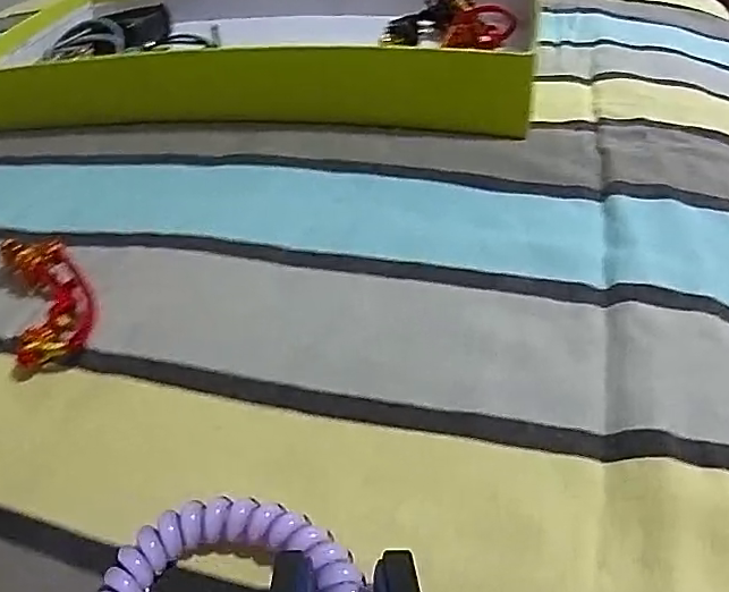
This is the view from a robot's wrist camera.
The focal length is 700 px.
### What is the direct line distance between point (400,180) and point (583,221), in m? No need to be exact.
0.06 meters

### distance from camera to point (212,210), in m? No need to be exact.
0.23 meters

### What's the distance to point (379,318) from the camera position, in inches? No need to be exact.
7 inches

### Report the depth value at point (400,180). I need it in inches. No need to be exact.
9 inches

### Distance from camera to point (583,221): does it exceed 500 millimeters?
no

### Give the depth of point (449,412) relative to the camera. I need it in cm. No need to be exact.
16 centimeters

